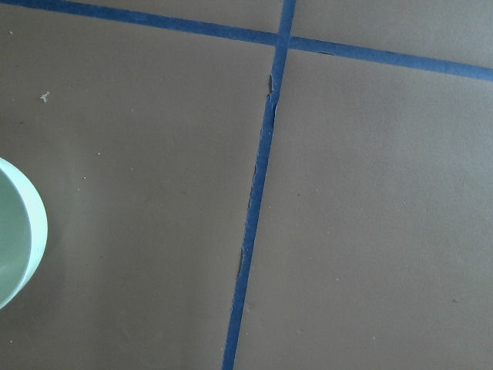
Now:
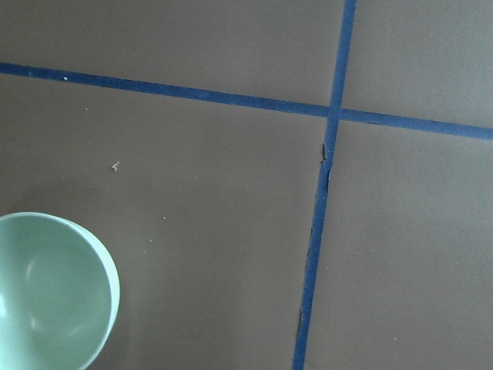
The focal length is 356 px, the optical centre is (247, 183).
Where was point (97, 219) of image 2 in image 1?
[27, 154]
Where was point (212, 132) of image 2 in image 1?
[149, 60]
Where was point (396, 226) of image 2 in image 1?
[344, 164]
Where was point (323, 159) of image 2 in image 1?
[269, 91]
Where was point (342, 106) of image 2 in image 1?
[292, 34]
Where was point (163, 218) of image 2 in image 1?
[98, 154]
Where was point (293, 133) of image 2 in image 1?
[237, 63]
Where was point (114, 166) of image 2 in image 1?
[43, 96]
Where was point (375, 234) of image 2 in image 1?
[322, 173]
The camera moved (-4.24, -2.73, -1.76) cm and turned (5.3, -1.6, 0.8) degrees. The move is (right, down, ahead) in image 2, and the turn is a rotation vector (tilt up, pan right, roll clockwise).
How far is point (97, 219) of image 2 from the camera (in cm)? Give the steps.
In image 1: (27, 154)
Lens distortion: small
Corrected for the turn = (27, 154) rotated by (-5.3, 1.6, -0.8) degrees = (41, 190)
Disparity in x = 41 − 97 = -56 px
Pixels from centre = 41 − 247 = -206 px
Depth = (focal length × move right − pixels from centre × move ahead) ÷ disparity = (356 × (-4.24) − (-206) × (-1.76)) ÷ (-56) = (-1509.44 − 362.56) ÷ (-56) = -1872 ÷ (-56) = 33.4 cm
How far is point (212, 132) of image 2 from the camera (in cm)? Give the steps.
In image 1: (149, 60)
Lens distortion: small
Corrected for the turn = (149, 60) rotated by (-5.3, 1.6, -0.8) degrees = (161, 98)
Disparity in x = 161 − 212 = -51 px
Pixels from centre = 161 − 247 = -86 px
Depth = (focal length × move right − pixels from centre × move ahead) ÷ disparity = (356 × (-4.24) − (-86) × (-1.76)) ÷ (-51) = (-1509.44 − 151.36) ÷ (-51) = -1660.8 ÷ (-51) = 32.6 cm
